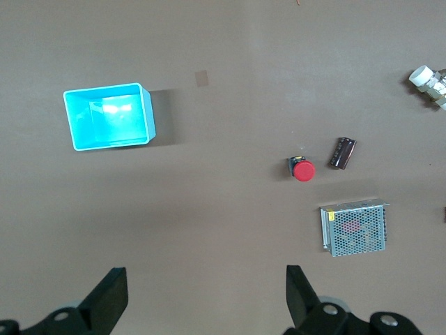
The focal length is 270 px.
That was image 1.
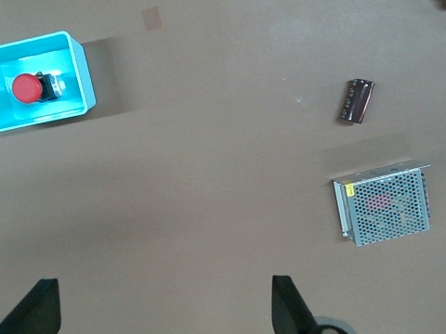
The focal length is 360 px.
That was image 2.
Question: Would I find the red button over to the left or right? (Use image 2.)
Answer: left

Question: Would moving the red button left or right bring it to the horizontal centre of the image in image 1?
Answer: left

